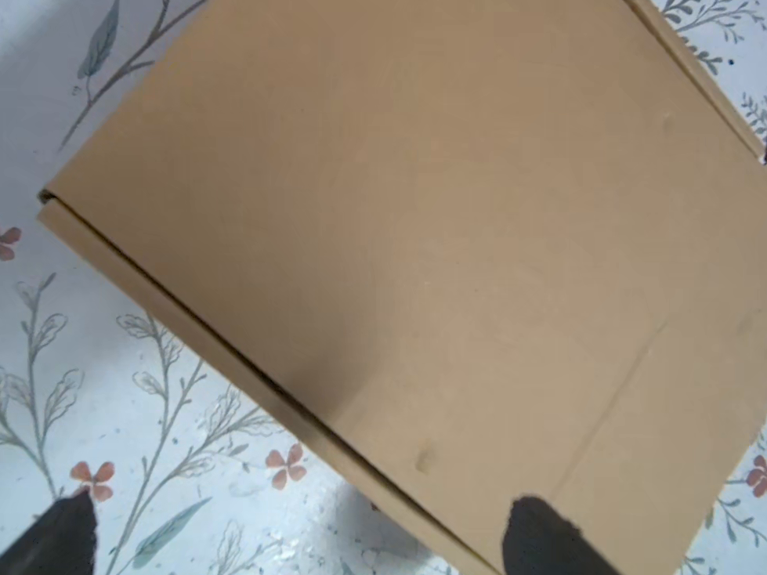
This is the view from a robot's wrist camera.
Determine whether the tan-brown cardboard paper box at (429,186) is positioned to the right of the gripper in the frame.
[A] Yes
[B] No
A
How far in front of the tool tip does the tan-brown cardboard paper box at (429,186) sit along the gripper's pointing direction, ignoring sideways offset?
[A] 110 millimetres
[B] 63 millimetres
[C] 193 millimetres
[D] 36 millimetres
B
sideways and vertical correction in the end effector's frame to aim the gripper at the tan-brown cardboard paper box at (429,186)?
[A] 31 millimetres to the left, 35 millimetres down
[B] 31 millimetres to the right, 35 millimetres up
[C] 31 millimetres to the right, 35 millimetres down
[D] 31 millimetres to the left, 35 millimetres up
B
